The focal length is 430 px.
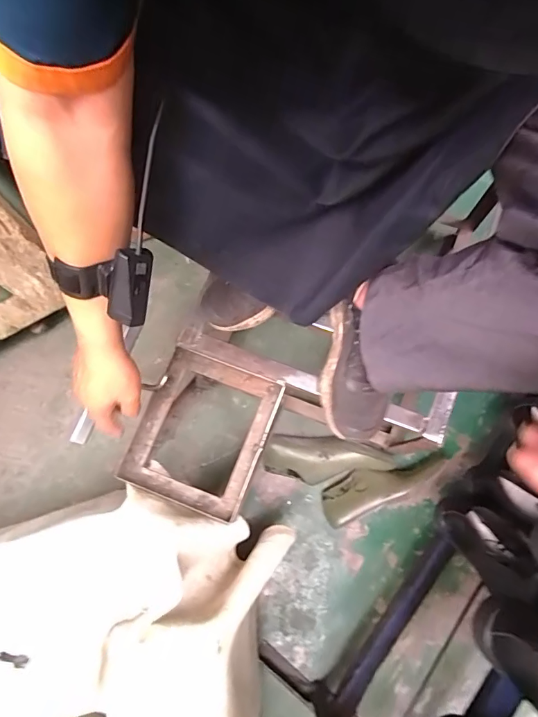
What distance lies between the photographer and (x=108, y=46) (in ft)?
0.893

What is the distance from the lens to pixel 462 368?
1.351 feet

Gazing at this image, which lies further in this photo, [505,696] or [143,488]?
[143,488]

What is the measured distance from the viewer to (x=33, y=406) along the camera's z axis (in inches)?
36.93

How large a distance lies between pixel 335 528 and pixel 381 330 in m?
0.481

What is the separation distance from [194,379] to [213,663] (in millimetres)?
477

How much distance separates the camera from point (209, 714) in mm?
498

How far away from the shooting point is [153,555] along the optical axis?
55.3 centimetres

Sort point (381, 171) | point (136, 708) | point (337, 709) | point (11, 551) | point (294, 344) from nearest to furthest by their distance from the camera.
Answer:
point (381, 171), point (136, 708), point (11, 551), point (337, 709), point (294, 344)

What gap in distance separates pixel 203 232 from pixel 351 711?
79.4 cm

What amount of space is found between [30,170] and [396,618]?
0.825 metres

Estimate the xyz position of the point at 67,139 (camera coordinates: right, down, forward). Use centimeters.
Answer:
(-15.1, -16.4, 32.0)

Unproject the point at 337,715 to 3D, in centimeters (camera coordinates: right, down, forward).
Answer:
(11.5, 60.0, 71.9)

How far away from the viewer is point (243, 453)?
657 mm

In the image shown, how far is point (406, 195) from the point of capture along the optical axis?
424 mm

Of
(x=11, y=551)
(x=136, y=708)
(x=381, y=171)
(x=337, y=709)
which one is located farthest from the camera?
(x=337, y=709)

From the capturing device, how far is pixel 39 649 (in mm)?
500

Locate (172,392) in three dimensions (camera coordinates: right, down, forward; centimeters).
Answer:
(-15.5, 5.4, 68.3)

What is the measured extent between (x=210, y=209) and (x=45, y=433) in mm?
693

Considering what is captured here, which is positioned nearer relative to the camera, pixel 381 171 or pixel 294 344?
pixel 381 171

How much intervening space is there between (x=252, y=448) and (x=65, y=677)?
0.352 m

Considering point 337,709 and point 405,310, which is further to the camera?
point 337,709

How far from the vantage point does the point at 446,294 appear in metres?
0.413
